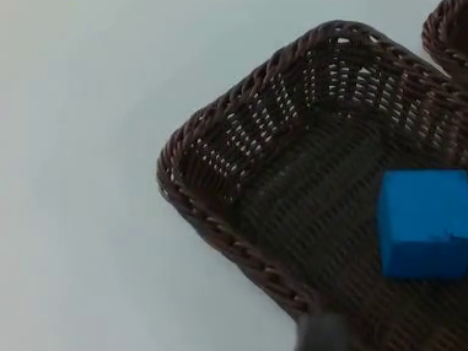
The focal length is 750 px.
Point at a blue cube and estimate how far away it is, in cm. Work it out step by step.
Pixel: (426, 219)
Edge pixels: (428, 169), (428, 277)
Size in pixels = 277 - 169 = 108 px
Physical size ≈ 6.8 cm
Distance = focal length × physical size / size in pixels = 750 × 6.8 / 108 = 47.2 cm
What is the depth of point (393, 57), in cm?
51.2
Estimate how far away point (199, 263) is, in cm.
49.8
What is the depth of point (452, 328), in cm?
45.3
